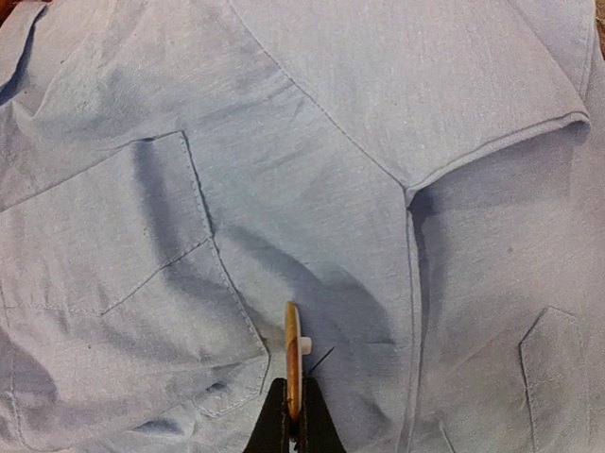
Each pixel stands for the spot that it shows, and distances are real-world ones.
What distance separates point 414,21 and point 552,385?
156mm

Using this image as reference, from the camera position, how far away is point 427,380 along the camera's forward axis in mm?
96

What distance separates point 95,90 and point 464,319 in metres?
0.190

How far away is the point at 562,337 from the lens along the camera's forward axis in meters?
0.088

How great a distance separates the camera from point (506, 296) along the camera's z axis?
0.093 meters

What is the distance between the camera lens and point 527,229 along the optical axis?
0.094 metres

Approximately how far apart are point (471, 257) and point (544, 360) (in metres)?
0.054

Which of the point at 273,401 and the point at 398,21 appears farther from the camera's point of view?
the point at 398,21

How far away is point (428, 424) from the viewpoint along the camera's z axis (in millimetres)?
97

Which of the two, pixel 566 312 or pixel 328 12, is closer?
pixel 566 312

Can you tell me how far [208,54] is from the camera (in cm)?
12.3

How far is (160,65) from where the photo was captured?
0.126m

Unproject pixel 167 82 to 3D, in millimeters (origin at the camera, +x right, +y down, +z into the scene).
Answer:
(-55, -63, 124)

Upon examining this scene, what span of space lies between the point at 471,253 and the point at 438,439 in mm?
71

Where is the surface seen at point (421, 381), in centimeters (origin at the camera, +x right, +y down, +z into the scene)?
(4.3, 5.2, 9.5)

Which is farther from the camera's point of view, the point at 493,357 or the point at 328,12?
the point at 328,12

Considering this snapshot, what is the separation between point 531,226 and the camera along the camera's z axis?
0.310ft
